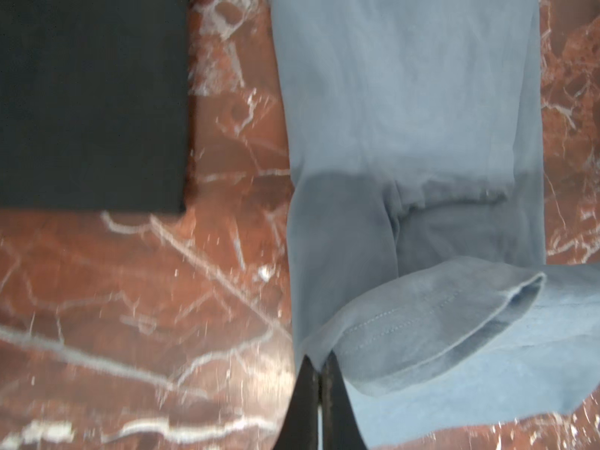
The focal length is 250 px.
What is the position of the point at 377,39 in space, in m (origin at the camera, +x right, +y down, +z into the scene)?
(0.060, -0.132, 0.187)

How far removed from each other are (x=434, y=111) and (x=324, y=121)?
89 millimetres

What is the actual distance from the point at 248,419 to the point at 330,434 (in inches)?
7.17

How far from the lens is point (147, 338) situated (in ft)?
0.652

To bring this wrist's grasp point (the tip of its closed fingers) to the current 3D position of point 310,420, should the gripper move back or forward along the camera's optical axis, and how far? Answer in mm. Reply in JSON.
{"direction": "back", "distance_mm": 31}

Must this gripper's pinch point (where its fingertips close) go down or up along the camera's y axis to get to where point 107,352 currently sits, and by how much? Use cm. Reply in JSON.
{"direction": "down", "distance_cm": 3.7}

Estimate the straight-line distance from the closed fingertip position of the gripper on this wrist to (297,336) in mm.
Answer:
107

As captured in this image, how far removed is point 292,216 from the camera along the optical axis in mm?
194

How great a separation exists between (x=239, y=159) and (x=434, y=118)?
0.157 m

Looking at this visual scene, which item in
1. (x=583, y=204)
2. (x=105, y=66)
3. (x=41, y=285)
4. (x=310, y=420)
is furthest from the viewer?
(x=583, y=204)

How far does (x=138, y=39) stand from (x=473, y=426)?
1.273 ft

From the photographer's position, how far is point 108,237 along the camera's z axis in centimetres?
19.5

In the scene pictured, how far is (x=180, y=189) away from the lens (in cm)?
18.4

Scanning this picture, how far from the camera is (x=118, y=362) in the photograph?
19.8 centimetres

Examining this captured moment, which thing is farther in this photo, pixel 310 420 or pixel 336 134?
pixel 336 134

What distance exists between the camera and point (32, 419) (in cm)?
19.6

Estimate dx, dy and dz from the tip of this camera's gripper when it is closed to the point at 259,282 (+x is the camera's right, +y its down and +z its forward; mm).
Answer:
(-38, -8, 108)

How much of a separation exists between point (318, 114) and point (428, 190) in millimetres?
103

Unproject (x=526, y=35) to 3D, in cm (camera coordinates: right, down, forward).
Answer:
(19.3, -15.1, 19.8)

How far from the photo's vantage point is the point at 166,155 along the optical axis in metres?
0.182

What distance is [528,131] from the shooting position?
0.668 feet

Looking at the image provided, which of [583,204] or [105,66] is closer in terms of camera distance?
[105,66]

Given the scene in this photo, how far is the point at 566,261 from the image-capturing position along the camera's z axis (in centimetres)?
21.9

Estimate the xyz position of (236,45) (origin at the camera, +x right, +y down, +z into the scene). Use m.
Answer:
(-0.048, -0.128, 0.196)

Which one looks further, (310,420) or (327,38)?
(327,38)

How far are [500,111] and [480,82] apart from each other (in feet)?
0.094

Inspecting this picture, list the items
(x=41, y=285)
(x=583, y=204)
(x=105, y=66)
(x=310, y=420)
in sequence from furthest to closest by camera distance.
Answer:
1. (x=583, y=204)
2. (x=41, y=285)
3. (x=105, y=66)
4. (x=310, y=420)
